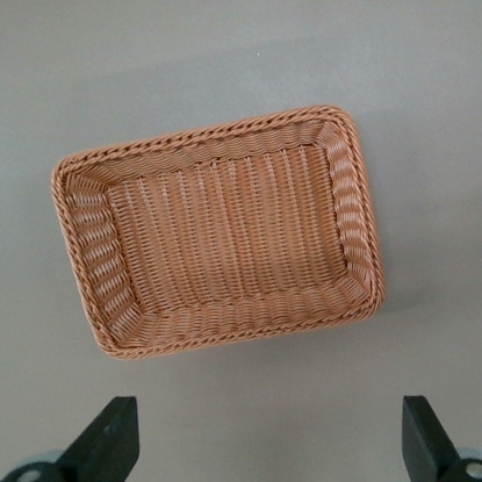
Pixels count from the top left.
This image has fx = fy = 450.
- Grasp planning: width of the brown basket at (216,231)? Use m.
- about 0.241 meters
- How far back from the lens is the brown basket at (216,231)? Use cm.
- about 56.3 centimeters
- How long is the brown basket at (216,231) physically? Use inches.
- about 13.6 inches
